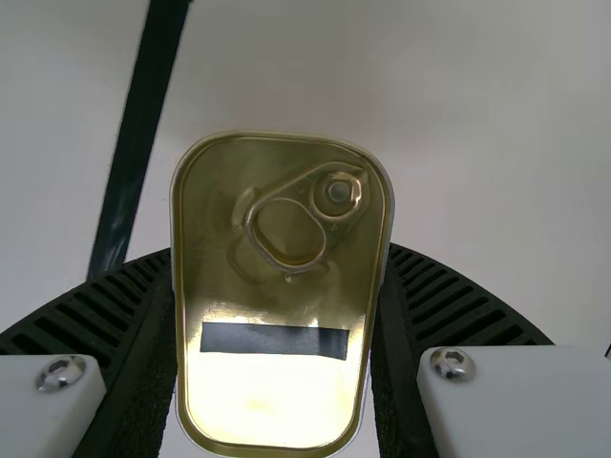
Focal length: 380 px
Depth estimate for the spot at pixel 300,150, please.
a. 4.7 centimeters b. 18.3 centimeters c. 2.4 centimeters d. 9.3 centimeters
d. 9.3 centimeters
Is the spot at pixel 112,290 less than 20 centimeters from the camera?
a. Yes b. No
a. Yes
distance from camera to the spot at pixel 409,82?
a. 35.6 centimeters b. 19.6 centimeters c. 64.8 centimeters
b. 19.6 centimeters
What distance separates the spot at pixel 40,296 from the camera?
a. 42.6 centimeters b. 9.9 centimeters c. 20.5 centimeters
c. 20.5 centimeters
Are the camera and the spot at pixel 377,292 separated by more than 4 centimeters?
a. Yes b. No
a. Yes
